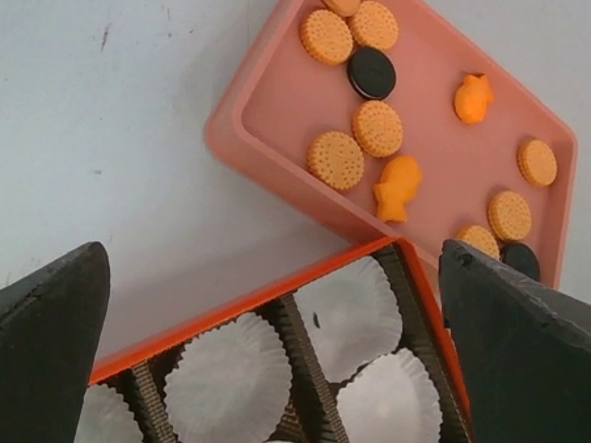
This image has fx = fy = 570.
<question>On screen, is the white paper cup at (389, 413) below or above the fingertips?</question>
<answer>Below.</answer>
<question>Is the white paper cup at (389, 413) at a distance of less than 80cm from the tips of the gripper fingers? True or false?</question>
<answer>True.</answer>
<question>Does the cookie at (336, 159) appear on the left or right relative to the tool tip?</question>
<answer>Right.</answer>
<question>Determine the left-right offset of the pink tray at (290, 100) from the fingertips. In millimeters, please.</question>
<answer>Right by 11mm.</answer>
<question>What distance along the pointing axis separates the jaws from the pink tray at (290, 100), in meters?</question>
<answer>0.256m.</answer>
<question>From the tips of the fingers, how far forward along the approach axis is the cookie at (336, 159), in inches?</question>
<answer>8.4in.</answer>
